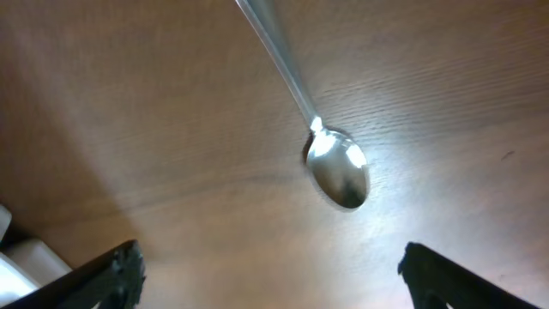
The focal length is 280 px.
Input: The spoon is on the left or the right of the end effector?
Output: right
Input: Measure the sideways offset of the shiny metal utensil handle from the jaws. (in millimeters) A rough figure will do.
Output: left: 7mm
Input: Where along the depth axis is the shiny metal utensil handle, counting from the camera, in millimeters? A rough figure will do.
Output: 168mm
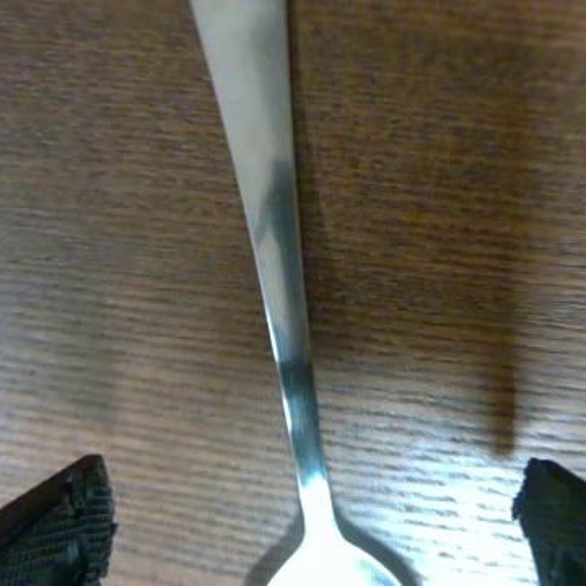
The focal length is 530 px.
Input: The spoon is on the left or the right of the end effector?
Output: left
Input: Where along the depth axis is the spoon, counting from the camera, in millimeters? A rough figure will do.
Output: 91mm
